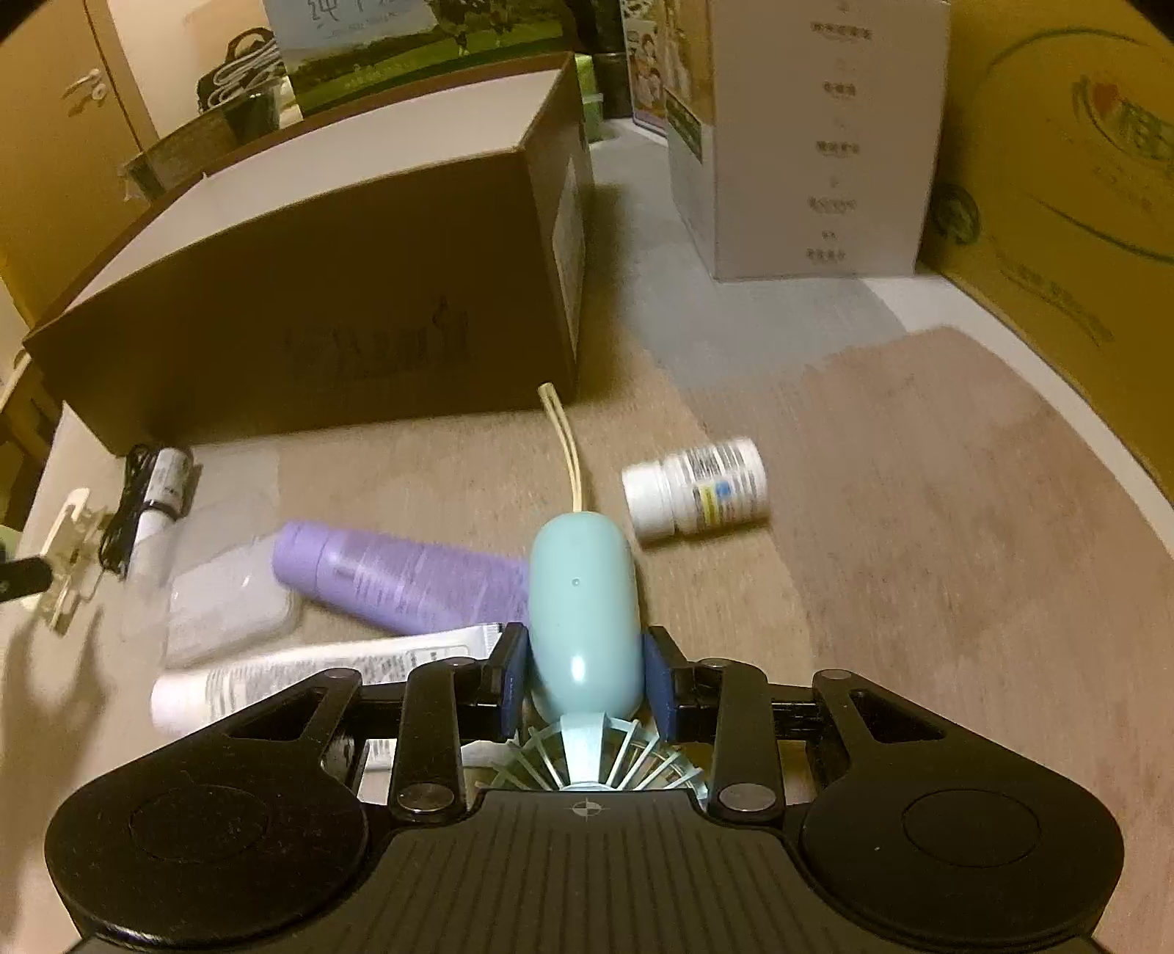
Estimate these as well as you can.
> For a two-finger grasp, how wide is the bottle at [715, 485]? Round it. Write numbers in words.
One inch.
